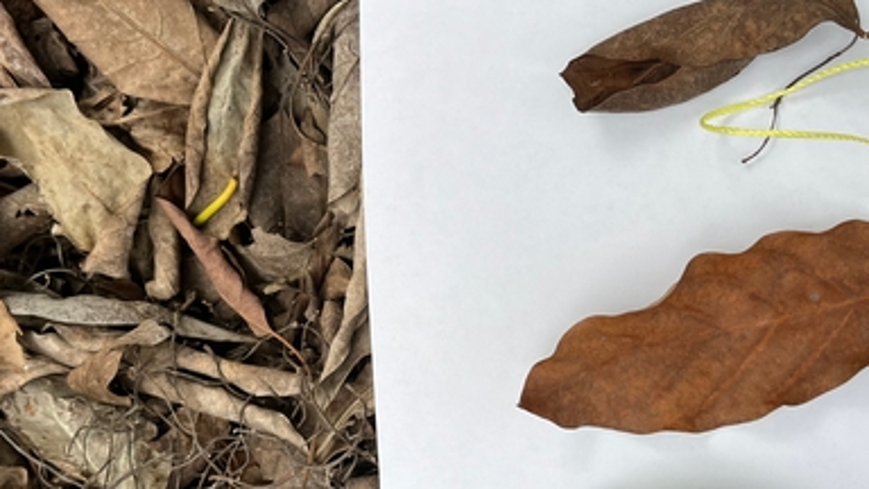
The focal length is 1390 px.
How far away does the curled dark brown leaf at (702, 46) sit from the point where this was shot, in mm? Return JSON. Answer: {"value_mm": 411}
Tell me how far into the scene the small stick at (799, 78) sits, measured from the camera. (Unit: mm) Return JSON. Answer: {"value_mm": 427}
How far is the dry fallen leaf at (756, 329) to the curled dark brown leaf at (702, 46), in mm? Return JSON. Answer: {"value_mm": 85}
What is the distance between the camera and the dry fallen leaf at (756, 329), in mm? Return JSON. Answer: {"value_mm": 404}
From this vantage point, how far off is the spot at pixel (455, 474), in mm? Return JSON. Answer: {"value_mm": 438}
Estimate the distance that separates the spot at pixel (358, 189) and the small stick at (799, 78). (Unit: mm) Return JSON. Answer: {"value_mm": 142}
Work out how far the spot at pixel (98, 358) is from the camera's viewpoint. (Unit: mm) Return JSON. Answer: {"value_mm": 450}
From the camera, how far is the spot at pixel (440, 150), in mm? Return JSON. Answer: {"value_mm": 434}
